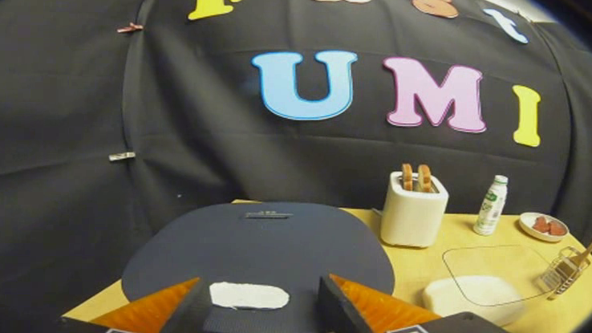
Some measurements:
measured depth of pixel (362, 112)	29 in
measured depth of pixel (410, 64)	27 in
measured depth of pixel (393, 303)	4 in
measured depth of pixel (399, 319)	3 in
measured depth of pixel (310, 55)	29 in
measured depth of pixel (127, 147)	33 in
